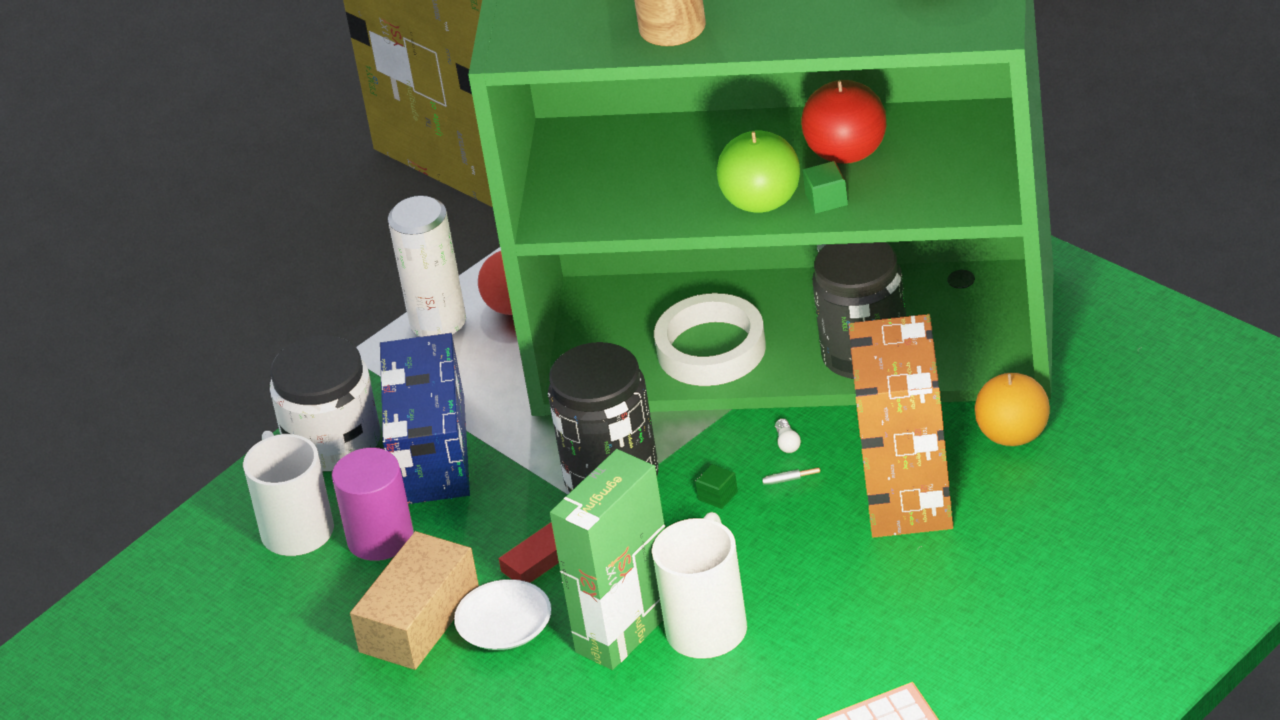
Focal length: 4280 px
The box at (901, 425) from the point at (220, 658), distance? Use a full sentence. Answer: The point at (220, 658) lies at a distance from the box at (901, 425) of about 0.62 meters.
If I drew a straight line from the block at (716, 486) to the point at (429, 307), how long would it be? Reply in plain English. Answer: Straight-line distance, the block at (716, 486) to the point at (429, 307): 0.36 meters.
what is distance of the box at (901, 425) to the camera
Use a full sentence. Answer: Relative to the camera, the box at (901, 425) sits at a depth of 3.59 meters.
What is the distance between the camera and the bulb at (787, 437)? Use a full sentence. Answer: In camera coordinates, the bulb at (787, 437) has a depth of 3.76 meters.
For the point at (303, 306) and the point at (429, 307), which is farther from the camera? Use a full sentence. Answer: Comparing the point at (303, 306) with the point at (429, 307), the object at greater depth is the point at (303, 306).
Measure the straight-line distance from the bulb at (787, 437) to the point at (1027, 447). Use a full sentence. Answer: The real-world distance between the bulb at (787, 437) and the point at (1027, 447) is approximately 0.21 meters.
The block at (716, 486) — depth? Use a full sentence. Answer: The photo places the block at (716, 486) at a depth of 3.71 meters.
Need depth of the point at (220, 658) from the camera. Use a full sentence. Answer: The camera sees the point at (220, 658) at a depth of 3.66 meters.
